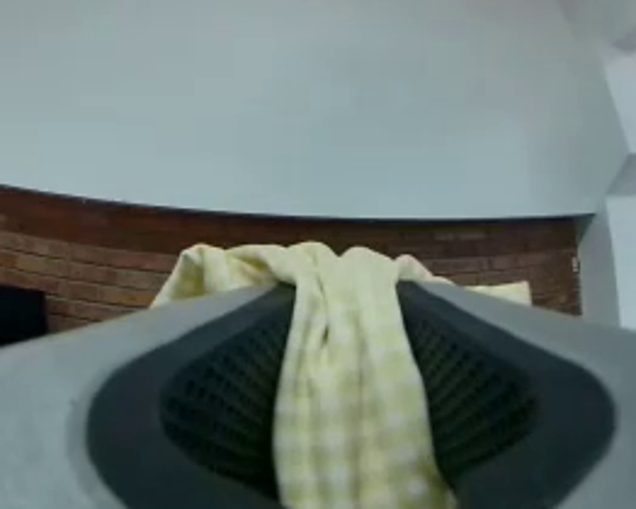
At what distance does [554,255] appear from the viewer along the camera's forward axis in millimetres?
1411

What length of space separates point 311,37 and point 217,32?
0.336 metres

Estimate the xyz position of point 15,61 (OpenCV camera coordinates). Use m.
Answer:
(-1.058, -0.551, 0.947)

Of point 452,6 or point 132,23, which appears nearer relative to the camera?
point 132,23

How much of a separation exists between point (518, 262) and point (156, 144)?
1.382 m

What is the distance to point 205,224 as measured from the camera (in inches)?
47.02

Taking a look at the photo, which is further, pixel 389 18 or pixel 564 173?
pixel 564 173

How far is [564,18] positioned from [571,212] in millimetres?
1003

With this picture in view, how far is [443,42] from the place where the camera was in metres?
1.203

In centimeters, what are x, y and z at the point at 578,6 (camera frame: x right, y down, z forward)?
(127.0, -108.7, 120.4)

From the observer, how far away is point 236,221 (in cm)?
120.8

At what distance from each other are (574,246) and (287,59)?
1427 mm

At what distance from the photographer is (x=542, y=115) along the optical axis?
1279 millimetres

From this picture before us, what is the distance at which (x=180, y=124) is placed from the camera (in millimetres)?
1056

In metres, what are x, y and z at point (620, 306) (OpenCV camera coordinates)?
(1.160, 0.296, 1.249)

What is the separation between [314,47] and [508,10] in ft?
3.222

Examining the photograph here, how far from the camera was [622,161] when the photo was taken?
112.5cm

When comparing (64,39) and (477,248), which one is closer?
(64,39)

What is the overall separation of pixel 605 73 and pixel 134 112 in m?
1.777

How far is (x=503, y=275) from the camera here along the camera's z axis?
53.99 inches

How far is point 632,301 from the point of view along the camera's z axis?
125.9 centimetres
